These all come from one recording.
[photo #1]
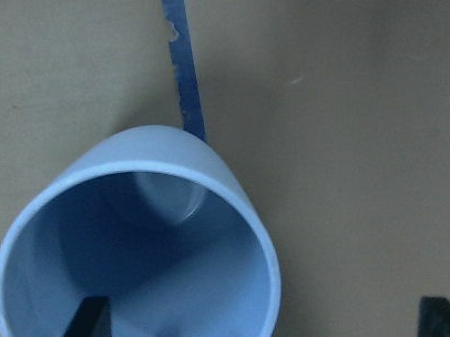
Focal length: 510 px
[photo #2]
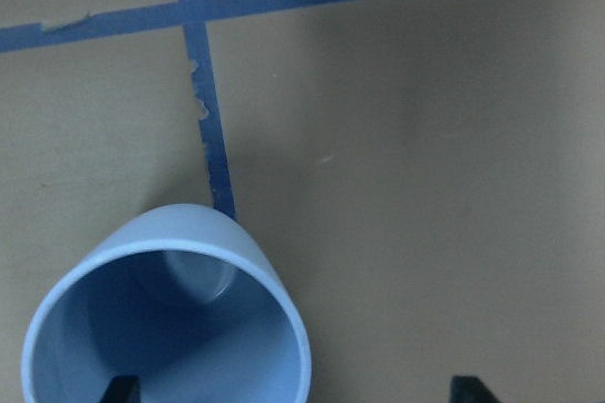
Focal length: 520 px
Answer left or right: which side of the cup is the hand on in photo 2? right
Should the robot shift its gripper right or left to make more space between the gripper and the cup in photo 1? right
